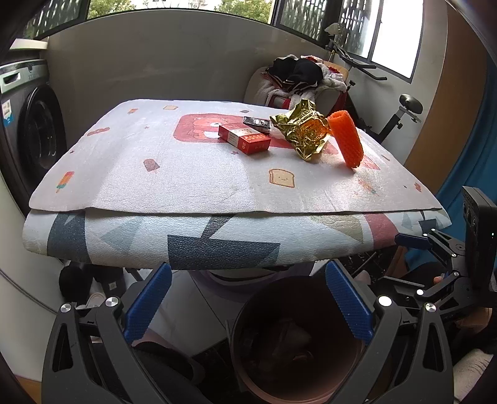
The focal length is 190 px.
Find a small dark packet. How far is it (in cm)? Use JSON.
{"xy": [256, 123], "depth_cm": 39.4}
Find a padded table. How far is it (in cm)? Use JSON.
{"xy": [186, 173], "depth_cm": 25.7}
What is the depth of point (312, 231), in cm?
22.1
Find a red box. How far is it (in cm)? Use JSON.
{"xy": [244, 139], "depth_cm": 30.8}
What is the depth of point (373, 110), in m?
1.249
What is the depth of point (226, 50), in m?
0.940
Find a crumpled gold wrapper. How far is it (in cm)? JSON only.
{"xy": [303, 132], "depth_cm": 34.2}
